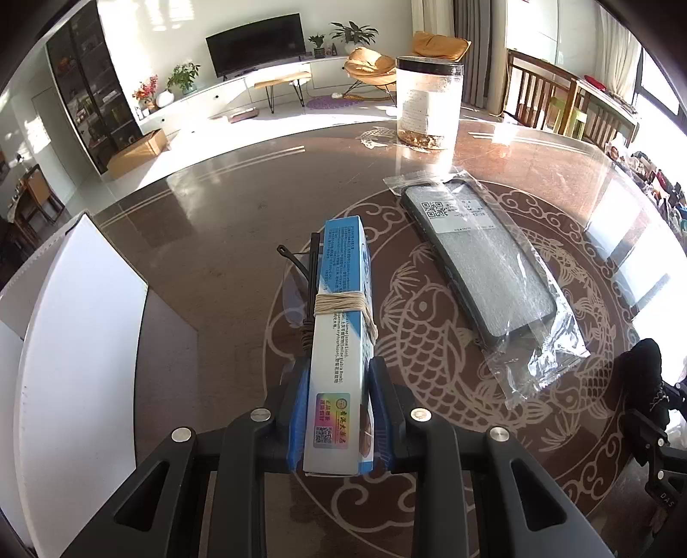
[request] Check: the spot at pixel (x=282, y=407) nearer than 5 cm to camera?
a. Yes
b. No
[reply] b. No
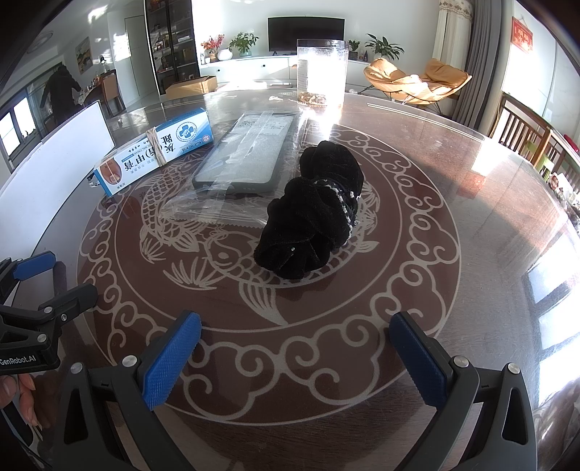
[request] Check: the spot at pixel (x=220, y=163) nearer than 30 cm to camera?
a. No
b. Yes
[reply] b. Yes
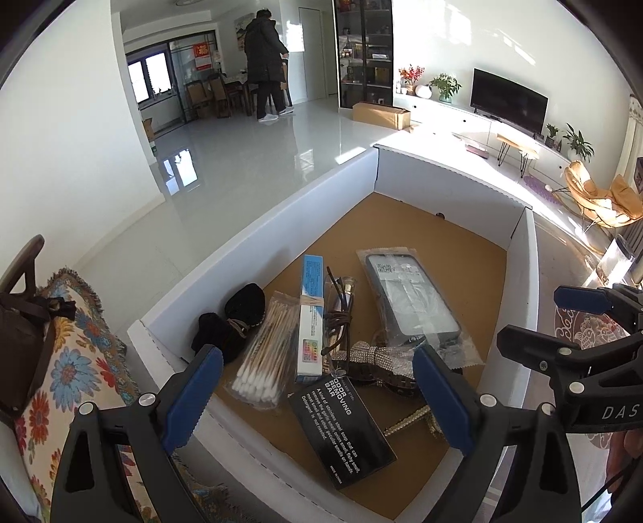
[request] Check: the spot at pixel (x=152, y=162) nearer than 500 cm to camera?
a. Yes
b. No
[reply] a. Yes
